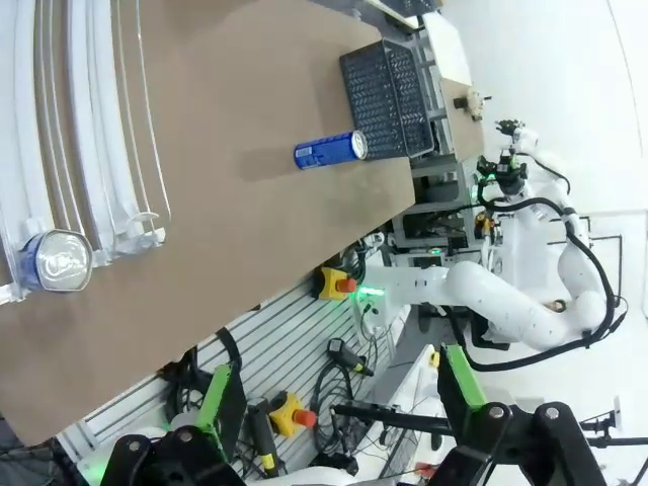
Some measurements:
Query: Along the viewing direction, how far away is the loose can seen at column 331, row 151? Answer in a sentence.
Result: The z-distance from the camera to the loose can seen at column 331, row 151 is 25.1 inches.
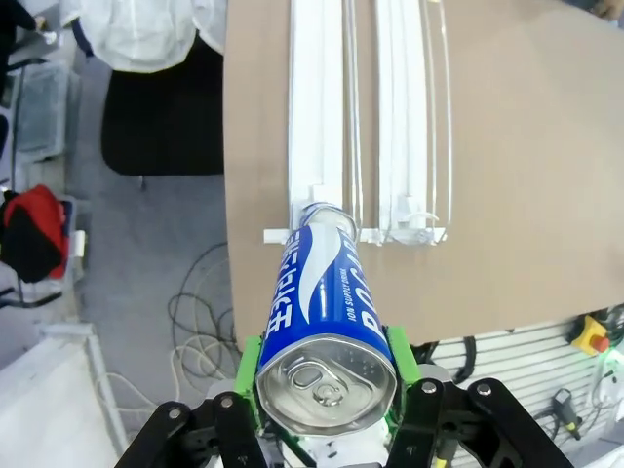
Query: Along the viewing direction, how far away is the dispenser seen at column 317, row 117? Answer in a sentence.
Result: The z-distance from the camera to the dispenser seen at column 317, row 117 is 16.9 inches.
